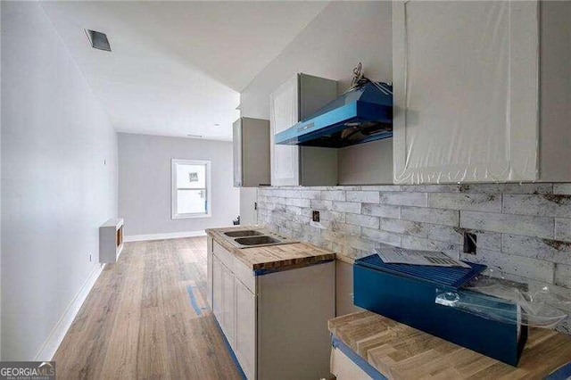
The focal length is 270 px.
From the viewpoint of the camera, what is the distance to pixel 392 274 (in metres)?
1.05

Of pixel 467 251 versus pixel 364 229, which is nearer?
pixel 467 251

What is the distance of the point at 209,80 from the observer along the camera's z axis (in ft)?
11.9

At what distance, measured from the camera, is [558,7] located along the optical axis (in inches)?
28.6

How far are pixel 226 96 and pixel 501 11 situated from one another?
3.91 metres

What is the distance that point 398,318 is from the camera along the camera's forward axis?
104 cm

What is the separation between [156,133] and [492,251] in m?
7.55

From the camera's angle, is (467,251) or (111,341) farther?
(111,341)

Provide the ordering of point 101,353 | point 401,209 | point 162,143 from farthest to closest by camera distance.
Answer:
point 162,143
point 101,353
point 401,209

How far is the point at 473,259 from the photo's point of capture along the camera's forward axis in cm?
120

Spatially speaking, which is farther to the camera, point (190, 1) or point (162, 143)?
point (162, 143)

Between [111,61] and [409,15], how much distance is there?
3386mm

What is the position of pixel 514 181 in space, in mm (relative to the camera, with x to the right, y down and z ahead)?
(683, -25, 797)

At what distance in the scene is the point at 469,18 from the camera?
0.89m

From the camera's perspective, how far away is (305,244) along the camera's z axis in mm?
2287

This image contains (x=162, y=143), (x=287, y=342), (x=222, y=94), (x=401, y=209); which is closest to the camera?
(x=401, y=209)

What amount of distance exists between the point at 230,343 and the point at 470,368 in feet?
6.40

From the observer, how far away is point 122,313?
3.15m

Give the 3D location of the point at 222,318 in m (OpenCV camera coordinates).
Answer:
(-0.59, 1.20, 2.49)

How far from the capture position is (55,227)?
2.44 metres

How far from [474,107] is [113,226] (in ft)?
17.6

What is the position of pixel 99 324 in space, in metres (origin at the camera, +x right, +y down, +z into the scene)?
(-2.01, 1.45, 2.89)

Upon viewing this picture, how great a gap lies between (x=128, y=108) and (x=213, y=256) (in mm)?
3737
